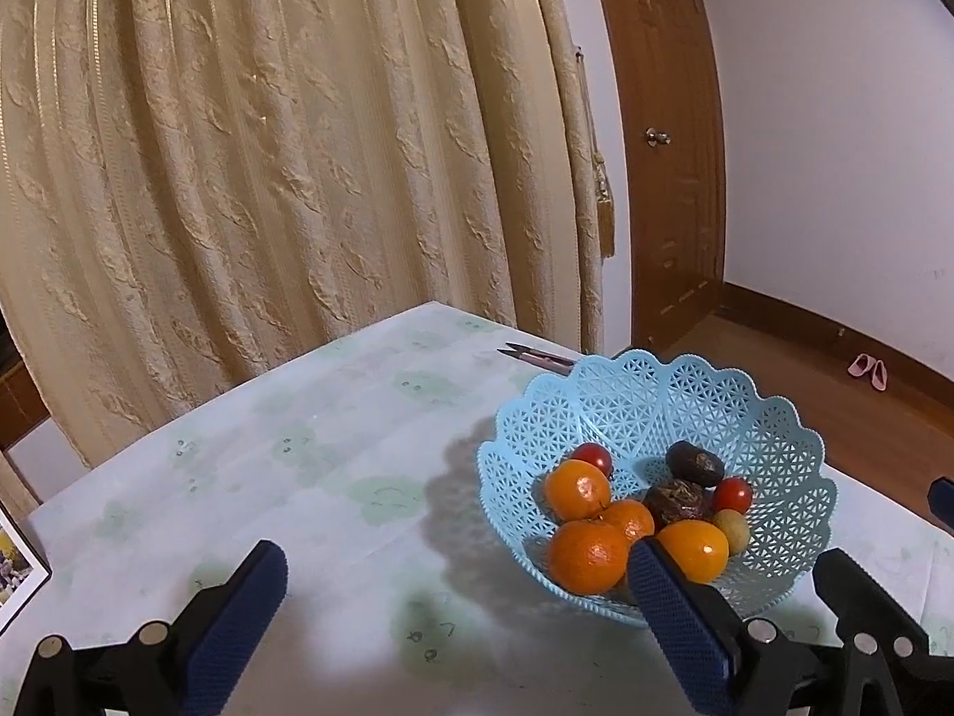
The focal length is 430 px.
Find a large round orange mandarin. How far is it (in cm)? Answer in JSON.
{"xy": [578, 490], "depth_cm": 23.7}
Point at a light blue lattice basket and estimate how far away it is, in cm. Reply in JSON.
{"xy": [636, 405], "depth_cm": 30.1}
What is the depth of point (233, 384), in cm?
70.4
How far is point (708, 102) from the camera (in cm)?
134.6
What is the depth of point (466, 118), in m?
0.664
